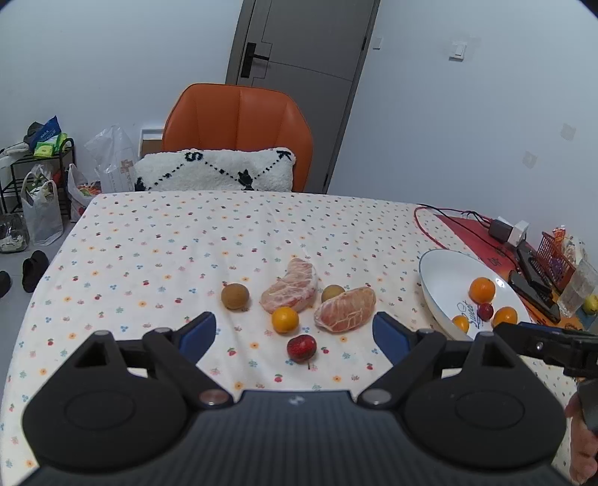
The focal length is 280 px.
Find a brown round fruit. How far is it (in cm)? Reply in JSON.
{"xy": [235, 294], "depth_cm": 25.8}
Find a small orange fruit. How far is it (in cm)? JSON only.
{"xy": [482, 289], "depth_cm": 33.7}
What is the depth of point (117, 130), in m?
1.23
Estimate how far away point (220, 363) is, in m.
0.21
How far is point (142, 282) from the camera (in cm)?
26.2
